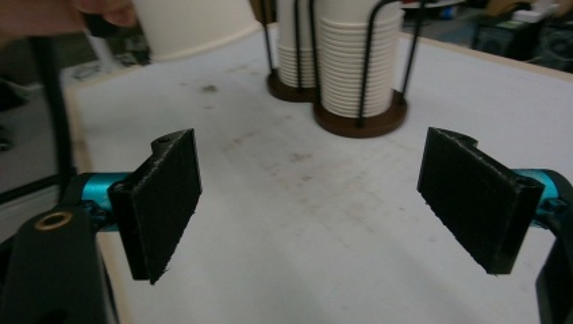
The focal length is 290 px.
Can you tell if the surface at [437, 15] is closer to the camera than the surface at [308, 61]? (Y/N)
N
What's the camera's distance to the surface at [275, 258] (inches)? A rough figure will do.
8
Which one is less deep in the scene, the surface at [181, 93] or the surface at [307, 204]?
surface at [307, 204]
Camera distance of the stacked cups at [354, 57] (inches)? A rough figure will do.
11
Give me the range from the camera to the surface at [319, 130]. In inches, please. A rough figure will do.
13
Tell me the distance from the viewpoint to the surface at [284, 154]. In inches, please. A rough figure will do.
12
